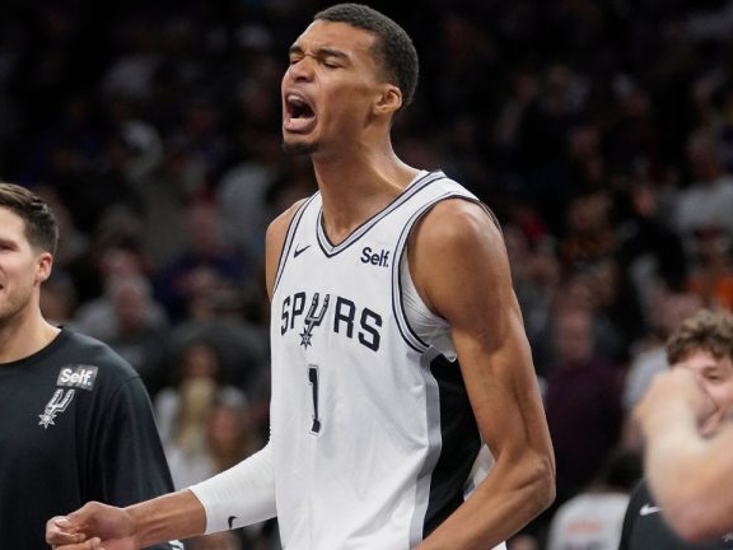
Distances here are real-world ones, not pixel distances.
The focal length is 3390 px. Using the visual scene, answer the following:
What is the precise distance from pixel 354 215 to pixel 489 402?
1.09 m

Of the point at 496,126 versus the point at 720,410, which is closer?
the point at 720,410

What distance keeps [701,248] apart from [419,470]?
14721 millimetres

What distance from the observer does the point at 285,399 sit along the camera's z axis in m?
9.70

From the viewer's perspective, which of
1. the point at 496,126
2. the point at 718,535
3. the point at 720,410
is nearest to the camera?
the point at 718,535

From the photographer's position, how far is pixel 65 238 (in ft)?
87.3

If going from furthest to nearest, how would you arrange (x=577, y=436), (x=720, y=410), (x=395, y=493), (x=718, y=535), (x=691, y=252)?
(x=691, y=252), (x=577, y=436), (x=720, y=410), (x=395, y=493), (x=718, y=535)

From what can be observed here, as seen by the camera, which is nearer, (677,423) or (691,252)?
(677,423)

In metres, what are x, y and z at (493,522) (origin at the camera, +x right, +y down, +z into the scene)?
(0.33, 0.64, 8.81)

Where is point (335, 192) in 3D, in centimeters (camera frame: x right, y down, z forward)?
(-9, -24, 992)

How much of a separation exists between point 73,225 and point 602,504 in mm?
10585

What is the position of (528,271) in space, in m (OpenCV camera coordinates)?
(1.15, -0.02, 24.12)

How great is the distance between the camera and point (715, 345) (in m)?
11.7

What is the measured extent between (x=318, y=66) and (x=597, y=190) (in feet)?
51.5

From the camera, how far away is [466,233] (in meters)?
9.19

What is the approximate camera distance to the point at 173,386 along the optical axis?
22005 millimetres

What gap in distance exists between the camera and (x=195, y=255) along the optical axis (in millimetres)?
25442

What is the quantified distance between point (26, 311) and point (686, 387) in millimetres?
5790

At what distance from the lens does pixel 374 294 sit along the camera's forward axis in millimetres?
9430

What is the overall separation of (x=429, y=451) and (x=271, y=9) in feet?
81.0

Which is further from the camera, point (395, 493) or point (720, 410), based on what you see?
point (720, 410)

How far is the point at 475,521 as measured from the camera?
28.9 ft

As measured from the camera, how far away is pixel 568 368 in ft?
69.1
